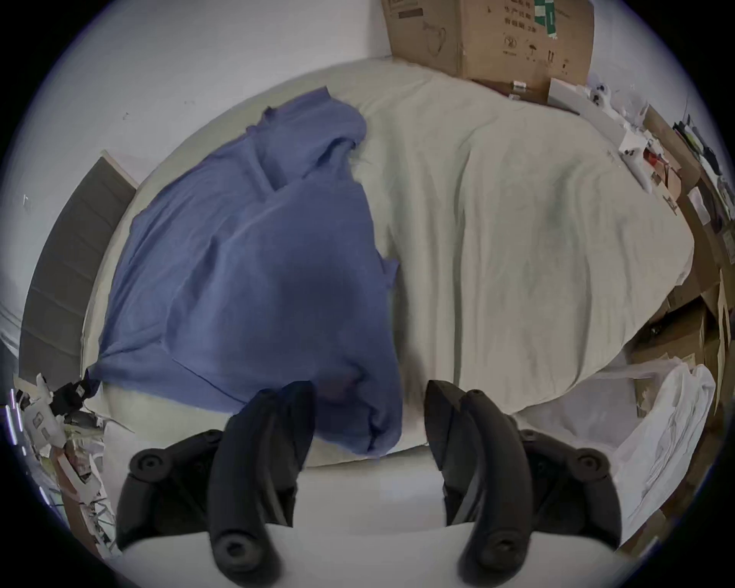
Depth comparison of point (485, 170) and point (413, 429): the farther is point (485, 170).
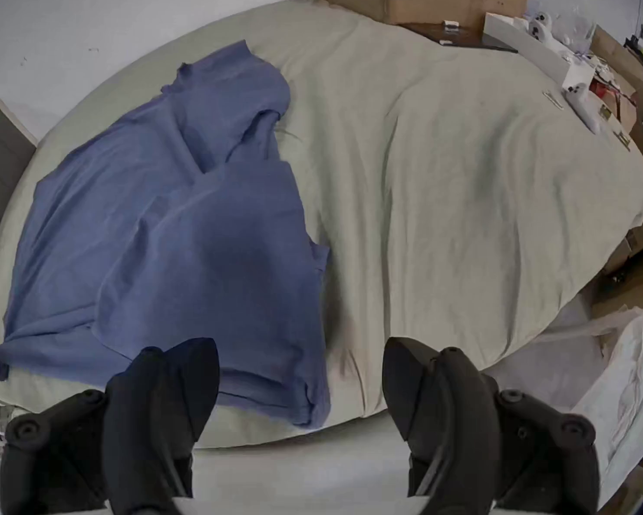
Depth comparison of point (96, 177) and point (327, 183): the farther is point (96, 177).
